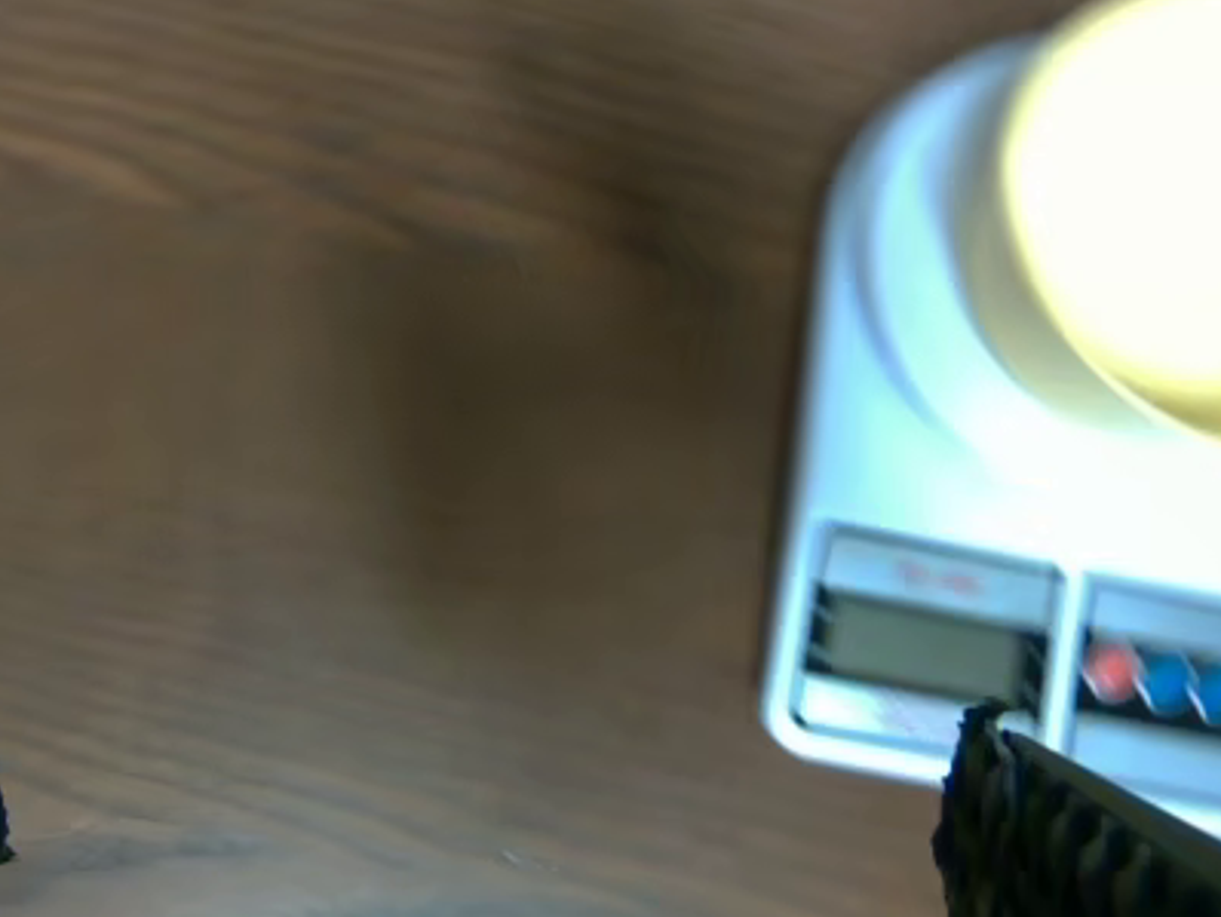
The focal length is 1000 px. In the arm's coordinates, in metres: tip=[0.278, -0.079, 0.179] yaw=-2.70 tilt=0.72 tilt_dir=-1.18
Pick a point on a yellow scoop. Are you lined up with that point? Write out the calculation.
Yellow scoop: at (1210, 253)
Spot straight below the gripper: (438, 739)
Error right in the image ~ 0.199 m
Error up in the image ~ 0.125 m
Image right, in the arm's axes = (cos(yaw), sin(yaw)) = (cos(-2.70), sin(-2.70)) = (-0.904, -0.427)
Image up, in the arm's axes = (-sin(yaw), cos(yaw)) = (0.427, -0.904)
Move = error right * image right + error up * image up = 0.199 * (-0.904, -0.427) + 0.125 * (0.427, -0.904) = (-0.127, -0.198) m
New position = tip + move = (0.278, -0.079) + (-0.127, -0.198) = (0.151, -0.277) m
Distance to move = sqrt((-0.127)**2 + (-0.198)**2) = 0.235 m
Lined up (within 0.02 m)? 0.235 >= 0.02, so no
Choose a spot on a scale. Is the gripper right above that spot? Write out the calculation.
Scale: at (1093, 575)
Spot straight below the gripper: (438, 739)
Error right in the image ~ 0.177 m
Error up in the image ~ 0.044 m
Image right, in the arm's axes = (cos(yaw), sin(yaw)) = (cos(-2.70), sin(-2.70)) = (-0.904, -0.427)
Image up, in the arm's axes = (-sin(yaw), cos(yaw)) = (0.427, -0.904)
Move = error right * image right + error up * image up = 0.177 * (-0.904, -0.427) + 0.044 * (0.427, -0.904) = (-0.141, -0.115) m
New position = tip + move = (0.278, -0.079) + (-0.141, -0.115) = (0.137, -0.194) m
Distance to move = sqrt((-0.141)**2 + (-0.115)**2) = 0.182 m
Lined up (within 0.02 m)? 0.182 >= 0.02, so no
